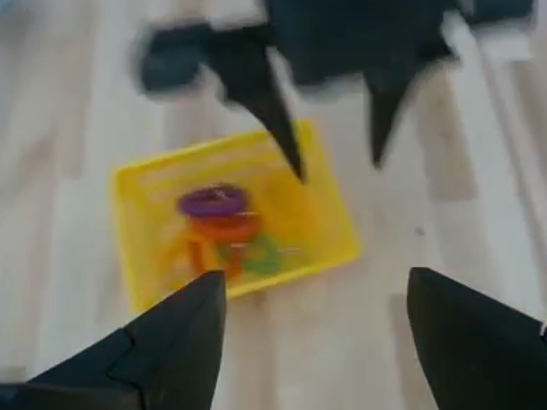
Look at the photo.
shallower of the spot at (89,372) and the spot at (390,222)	the spot at (89,372)
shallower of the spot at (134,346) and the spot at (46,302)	the spot at (134,346)
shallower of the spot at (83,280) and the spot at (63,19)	the spot at (83,280)
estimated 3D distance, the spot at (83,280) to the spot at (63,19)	27.1 centimeters
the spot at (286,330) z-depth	34.1 centimeters
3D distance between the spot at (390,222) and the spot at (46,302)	27.5 centimeters
